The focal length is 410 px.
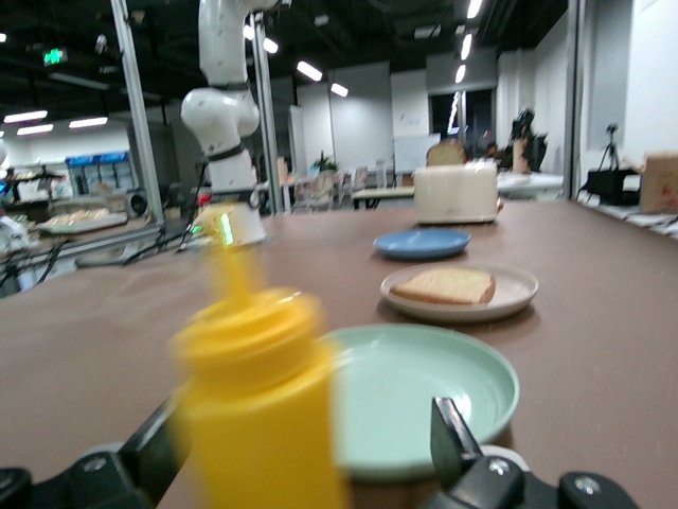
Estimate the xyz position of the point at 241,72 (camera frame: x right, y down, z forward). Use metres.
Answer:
(-0.257, -0.468, 1.041)

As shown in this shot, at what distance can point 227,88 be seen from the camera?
1041 millimetres

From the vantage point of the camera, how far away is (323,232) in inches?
46.85

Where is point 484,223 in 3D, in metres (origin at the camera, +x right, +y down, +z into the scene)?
(0.398, -0.092, 1.141)

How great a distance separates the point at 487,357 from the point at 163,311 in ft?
1.526

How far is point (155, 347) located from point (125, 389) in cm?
9.5

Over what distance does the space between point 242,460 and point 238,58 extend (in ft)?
3.605

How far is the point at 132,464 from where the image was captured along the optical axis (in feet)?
0.370

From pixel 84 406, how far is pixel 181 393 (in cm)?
32.9

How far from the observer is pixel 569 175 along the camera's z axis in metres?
1.521

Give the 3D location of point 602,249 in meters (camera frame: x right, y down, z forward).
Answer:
(0.484, -0.012, 0.756)

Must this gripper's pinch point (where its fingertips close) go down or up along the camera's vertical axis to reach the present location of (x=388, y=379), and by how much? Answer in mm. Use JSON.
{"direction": "down", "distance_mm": 46}

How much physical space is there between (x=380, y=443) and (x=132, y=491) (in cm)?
20.5

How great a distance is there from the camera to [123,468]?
0.353 ft

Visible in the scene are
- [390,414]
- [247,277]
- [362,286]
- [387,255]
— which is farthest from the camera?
[387,255]

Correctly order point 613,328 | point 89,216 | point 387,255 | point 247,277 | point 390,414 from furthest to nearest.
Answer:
point 89,216 → point 387,255 → point 613,328 → point 390,414 → point 247,277

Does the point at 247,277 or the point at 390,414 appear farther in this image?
the point at 390,414

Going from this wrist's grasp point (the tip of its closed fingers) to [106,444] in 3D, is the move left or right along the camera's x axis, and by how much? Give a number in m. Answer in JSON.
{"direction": "left", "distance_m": 0.163}

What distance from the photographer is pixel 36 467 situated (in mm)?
283

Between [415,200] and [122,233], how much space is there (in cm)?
138.0

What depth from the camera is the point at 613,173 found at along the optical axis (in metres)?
1.326

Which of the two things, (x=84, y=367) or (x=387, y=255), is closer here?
(x=84, y=367)

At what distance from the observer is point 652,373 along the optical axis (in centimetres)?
33.6

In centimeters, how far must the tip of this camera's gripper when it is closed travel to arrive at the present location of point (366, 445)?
12.5

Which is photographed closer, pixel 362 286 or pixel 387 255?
pixel 362 286

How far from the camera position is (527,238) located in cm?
90.5

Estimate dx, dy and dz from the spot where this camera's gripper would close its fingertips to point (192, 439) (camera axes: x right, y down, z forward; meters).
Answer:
(-0.025, -0.015, -0.065)
